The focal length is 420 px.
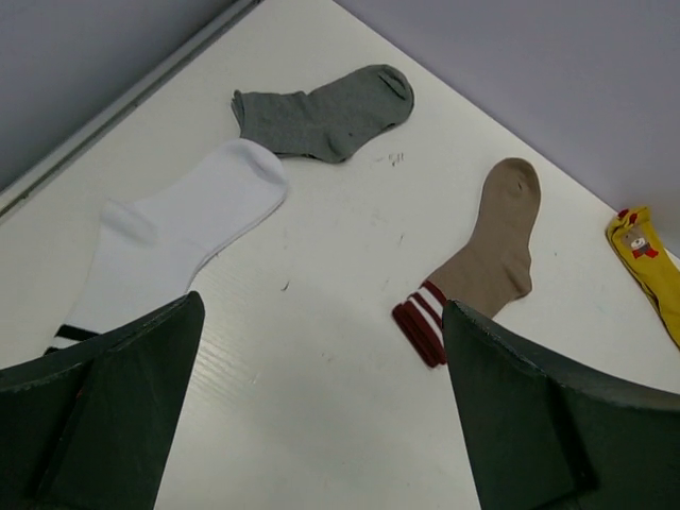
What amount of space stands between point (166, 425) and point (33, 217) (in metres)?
0.314

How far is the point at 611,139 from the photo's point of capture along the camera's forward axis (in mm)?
539

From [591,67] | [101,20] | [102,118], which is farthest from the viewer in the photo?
[591,67]

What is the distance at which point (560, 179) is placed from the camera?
0.594m

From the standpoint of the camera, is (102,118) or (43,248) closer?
(43,248)

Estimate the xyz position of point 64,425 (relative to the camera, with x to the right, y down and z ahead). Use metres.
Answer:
(-0.050, 0.031, 0.075)

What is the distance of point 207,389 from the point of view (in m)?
0.341

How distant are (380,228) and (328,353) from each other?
0.149 m

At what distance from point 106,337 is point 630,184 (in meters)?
0.675

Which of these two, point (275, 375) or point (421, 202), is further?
point (421, 202)

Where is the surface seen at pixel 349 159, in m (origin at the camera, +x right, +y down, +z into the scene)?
(0.012, -0.112, 0.475)

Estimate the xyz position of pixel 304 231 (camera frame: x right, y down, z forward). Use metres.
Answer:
(-0.035, -0.027, 0.423)

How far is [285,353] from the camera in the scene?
373mm

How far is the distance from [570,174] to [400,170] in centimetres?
29.0

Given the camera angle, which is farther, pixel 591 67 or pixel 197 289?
pixel 591 67

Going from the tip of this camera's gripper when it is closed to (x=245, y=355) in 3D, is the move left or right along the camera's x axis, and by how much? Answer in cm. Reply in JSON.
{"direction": "left", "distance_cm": 7.4}

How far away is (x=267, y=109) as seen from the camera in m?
0.449

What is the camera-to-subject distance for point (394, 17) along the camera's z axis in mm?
544

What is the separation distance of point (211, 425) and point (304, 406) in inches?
3.07

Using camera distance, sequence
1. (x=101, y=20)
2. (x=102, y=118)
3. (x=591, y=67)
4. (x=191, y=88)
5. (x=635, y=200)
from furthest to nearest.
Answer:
(x=635, y=200), (x=591, y=67), (x=191, y=88), (x=102, y=118), (x=101, y=20)

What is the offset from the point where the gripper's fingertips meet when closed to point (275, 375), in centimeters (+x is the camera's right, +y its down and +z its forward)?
(-4.9, 8.5, 21.4)

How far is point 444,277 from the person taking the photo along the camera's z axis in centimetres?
45.5

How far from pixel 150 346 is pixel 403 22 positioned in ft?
1.856

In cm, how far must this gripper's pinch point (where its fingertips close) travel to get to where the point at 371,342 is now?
26.6

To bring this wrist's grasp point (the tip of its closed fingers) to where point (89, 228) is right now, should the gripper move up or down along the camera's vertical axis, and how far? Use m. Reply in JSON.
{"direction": "up", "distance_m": 0.042}

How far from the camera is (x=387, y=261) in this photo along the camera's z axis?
44.3 centimetres

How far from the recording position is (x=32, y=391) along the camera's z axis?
0.222 ft
